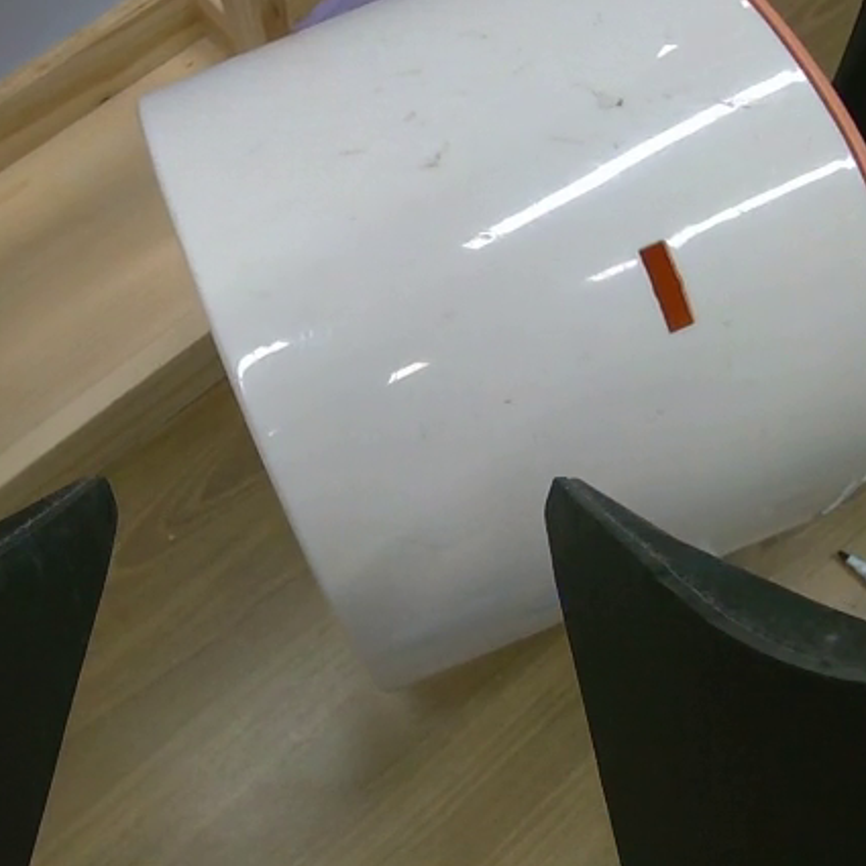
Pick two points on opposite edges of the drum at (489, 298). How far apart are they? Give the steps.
True size: about 16.7 cm
Endpoints: (239, 401), (865, 145)
Apparent size = sqrt((865 - 239)^2 + (401 - 145)^2) = 676 px
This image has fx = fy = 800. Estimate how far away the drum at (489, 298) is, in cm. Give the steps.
Depth = focal length * true size / apparent size = 800 * 16.7 / 676 = 19.8 cm
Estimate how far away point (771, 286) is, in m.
0.195
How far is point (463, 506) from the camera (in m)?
0.202
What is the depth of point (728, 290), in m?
0.195
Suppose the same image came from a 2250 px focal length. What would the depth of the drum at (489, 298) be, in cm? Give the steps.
Depth = focal length * true size / apparent size = 2250 * 16.7 / 676 = 55.6 cm
